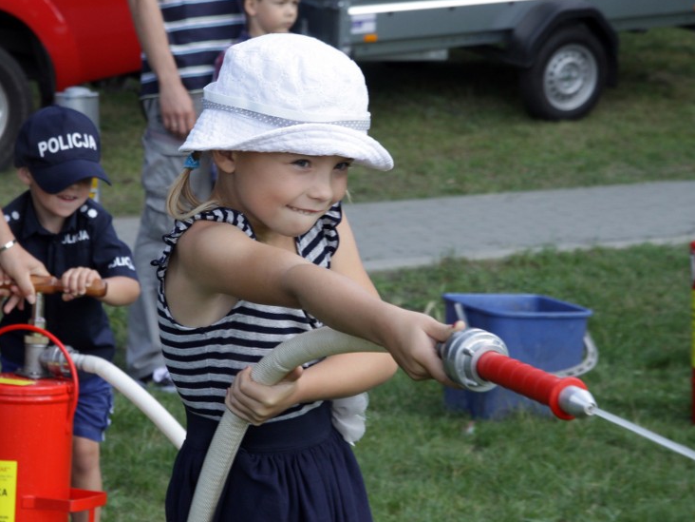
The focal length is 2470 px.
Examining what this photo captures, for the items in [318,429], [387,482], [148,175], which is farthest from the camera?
[148,175]

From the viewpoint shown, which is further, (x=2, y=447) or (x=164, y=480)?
(x=164, y=480)

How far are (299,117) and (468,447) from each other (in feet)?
15.3

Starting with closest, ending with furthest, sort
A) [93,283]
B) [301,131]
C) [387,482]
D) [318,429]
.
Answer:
[301,131]
[318,429]
[93,283]
[387,482]

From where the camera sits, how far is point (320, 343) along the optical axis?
12.2 ft

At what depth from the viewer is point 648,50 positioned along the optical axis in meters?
26.1

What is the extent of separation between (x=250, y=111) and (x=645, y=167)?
14138mm

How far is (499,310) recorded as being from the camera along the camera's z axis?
957cm

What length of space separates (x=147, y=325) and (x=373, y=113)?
36.4ft

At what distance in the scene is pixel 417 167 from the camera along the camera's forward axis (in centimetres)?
1795

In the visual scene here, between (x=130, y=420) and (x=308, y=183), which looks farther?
(x=130, y=420)

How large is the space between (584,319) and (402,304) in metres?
2.37

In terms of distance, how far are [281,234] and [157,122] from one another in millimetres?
5426

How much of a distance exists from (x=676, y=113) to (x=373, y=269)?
31.0 feet

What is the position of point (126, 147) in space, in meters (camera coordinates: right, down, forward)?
(-1.67, -0.86, 18.73)

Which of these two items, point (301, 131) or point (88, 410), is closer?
point (301, 131)

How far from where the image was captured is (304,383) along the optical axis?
4.38 m

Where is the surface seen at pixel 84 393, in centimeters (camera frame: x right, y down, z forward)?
(-73, 37, 685)

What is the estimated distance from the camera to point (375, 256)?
13.2 meters

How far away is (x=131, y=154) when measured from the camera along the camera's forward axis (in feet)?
60.1

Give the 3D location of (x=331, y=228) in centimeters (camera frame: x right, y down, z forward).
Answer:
(-3, -6, 477)

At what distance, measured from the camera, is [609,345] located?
10.6 m

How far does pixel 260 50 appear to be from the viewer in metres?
4.27
